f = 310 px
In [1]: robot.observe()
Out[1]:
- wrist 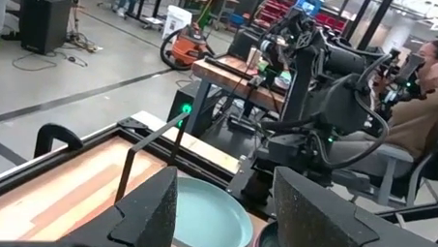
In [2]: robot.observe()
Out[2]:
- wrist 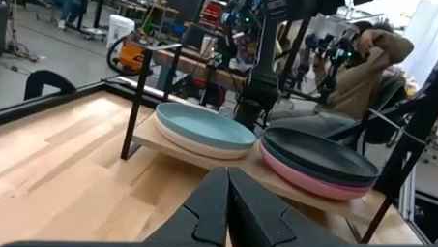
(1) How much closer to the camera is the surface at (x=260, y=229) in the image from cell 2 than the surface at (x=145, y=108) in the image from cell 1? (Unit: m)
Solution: 2.94 meters
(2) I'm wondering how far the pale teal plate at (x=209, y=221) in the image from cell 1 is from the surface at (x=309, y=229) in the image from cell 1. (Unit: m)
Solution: 0.48 meters
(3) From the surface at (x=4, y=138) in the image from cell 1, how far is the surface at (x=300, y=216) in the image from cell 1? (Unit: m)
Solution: 2.32 meters
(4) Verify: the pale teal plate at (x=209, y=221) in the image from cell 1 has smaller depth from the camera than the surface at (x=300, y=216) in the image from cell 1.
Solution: Nope
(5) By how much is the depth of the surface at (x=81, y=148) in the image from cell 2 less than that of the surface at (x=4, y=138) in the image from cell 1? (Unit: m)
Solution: 1.44 meters
